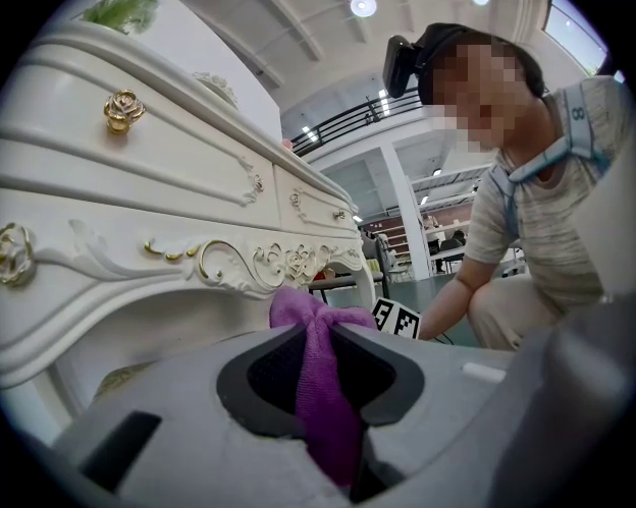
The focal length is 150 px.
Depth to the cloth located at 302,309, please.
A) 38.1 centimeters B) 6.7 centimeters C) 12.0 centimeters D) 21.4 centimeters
C

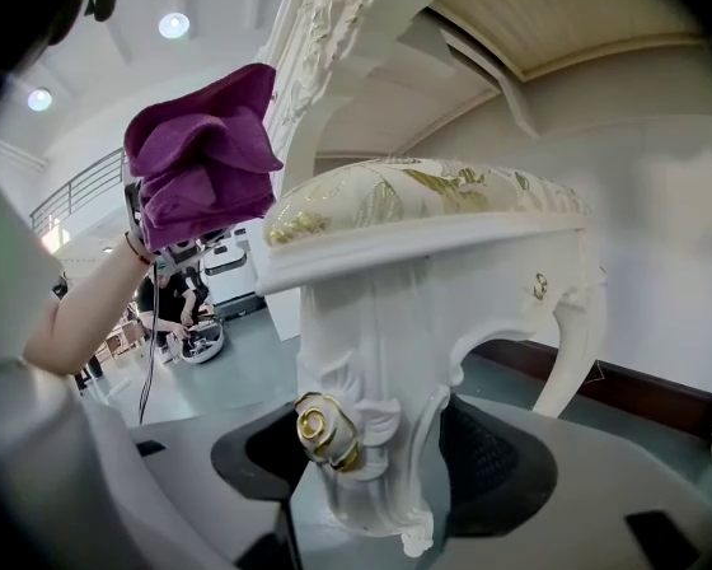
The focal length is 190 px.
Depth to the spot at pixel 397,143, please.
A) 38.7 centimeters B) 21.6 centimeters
A

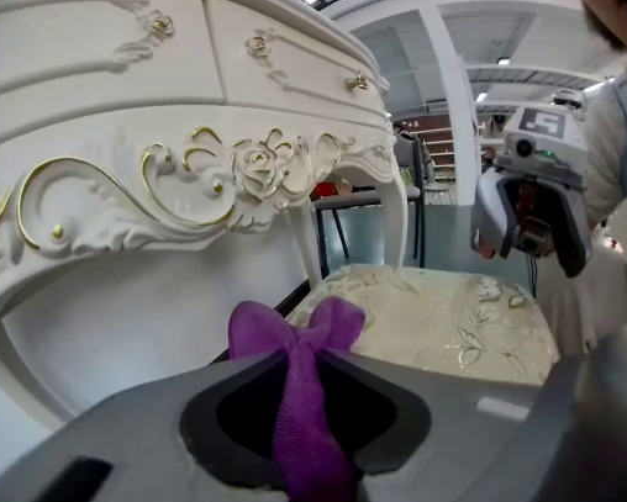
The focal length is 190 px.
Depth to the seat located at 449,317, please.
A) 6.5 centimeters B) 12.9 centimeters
B

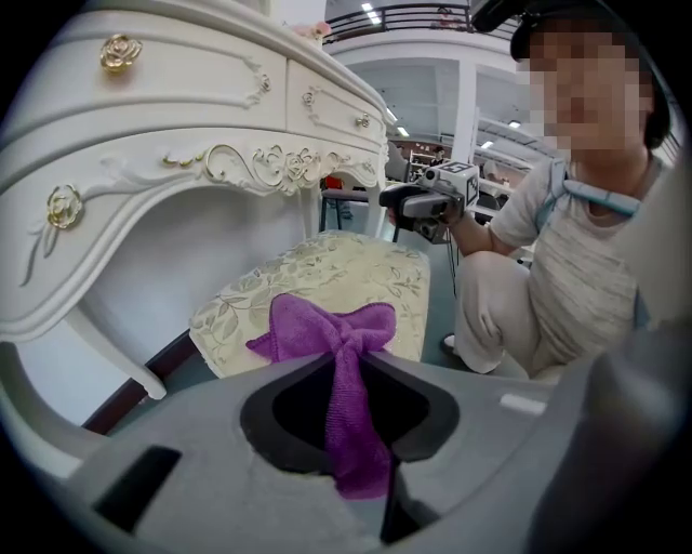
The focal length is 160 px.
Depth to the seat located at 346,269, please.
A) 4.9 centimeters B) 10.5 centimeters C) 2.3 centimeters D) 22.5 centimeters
D

